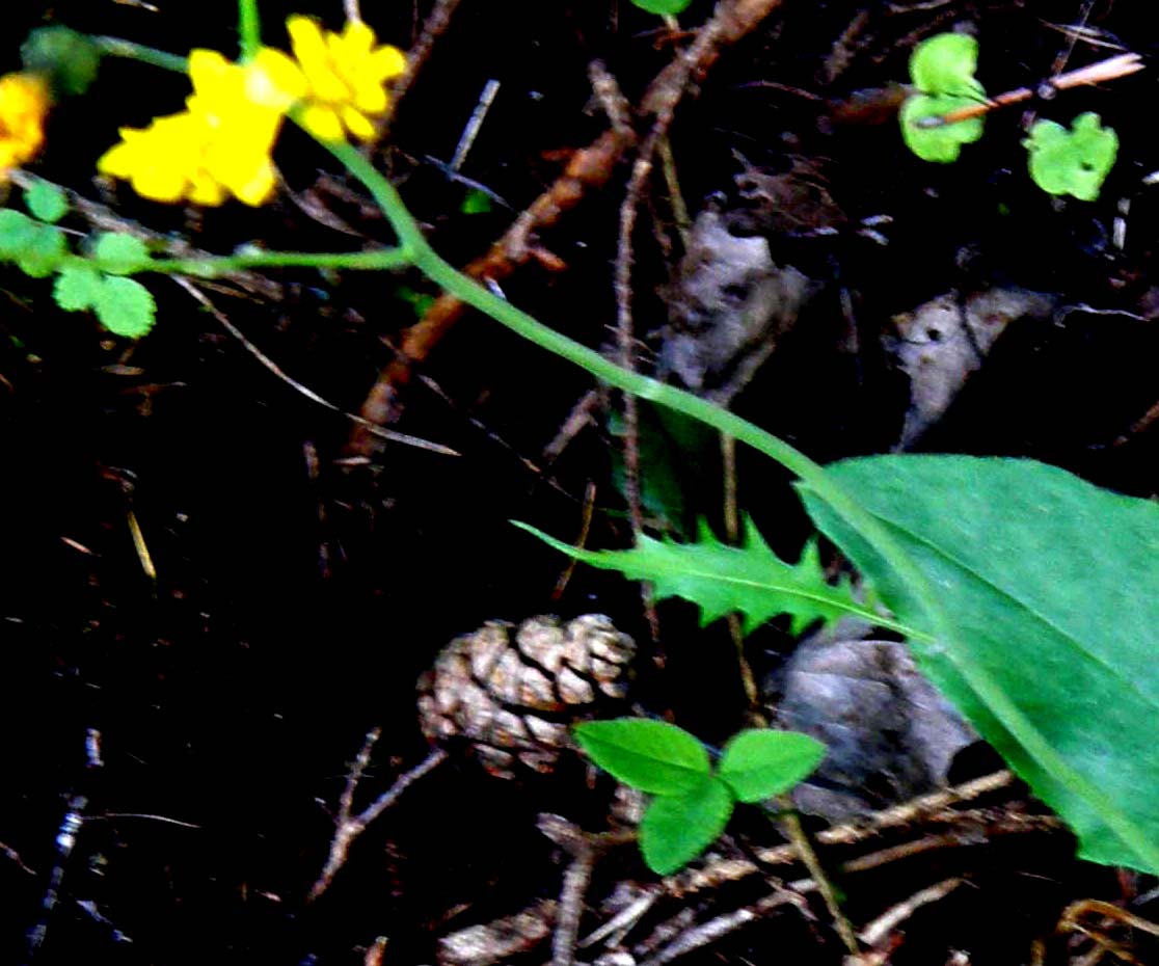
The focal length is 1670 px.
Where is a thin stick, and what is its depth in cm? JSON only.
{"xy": [299, 386], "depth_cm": 28.2}
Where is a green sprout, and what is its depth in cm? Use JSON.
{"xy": [695, 778], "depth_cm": 26.3}
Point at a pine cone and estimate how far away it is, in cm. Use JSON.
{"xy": [522, 688], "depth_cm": 28.3}
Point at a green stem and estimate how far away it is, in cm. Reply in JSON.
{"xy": [284, 262], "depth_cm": 22.9}
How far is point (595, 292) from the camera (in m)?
0.298
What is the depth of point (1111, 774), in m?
0.251
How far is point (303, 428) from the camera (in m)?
0.286
